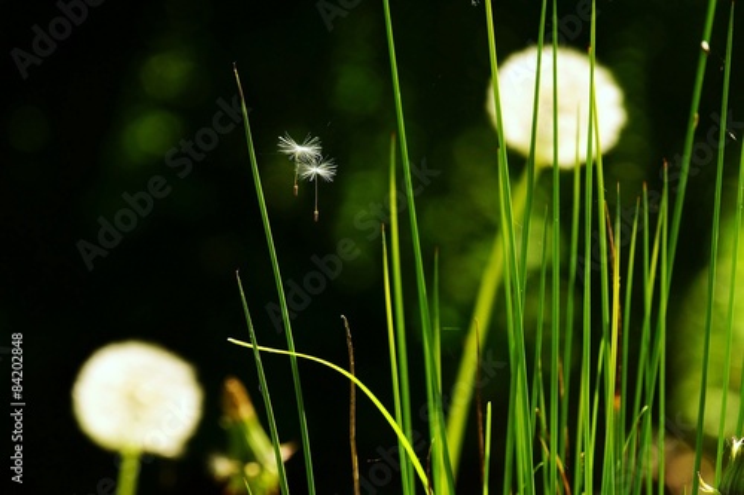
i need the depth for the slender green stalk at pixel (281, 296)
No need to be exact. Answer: 0.40 m
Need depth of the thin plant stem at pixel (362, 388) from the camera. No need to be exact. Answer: 0.39 m
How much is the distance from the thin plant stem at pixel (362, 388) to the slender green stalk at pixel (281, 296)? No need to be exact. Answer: 0.03 m
